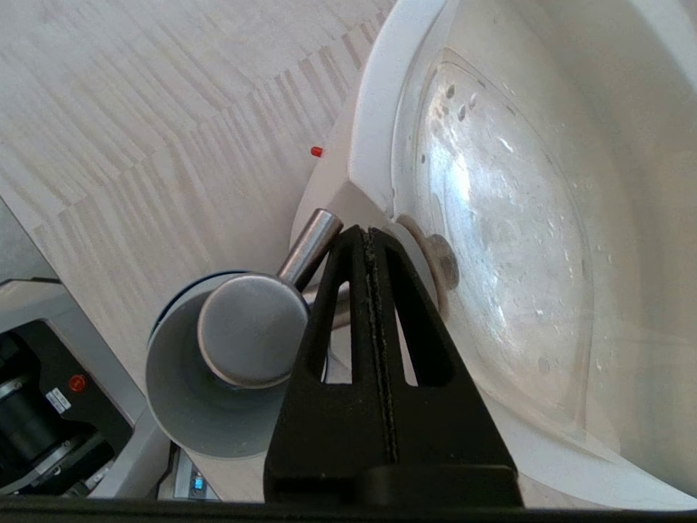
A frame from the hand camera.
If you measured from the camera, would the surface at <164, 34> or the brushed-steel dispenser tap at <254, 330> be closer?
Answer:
It's the brushed-steel dispenser tap at <254, 330>.
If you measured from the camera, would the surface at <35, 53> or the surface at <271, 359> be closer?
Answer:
It's the surface at <271, 359>.
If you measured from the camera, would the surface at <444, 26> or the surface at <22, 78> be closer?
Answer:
It's the surface at <444, 26>.
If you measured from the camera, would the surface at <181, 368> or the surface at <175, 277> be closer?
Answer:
It's the surface at <181, 368>.
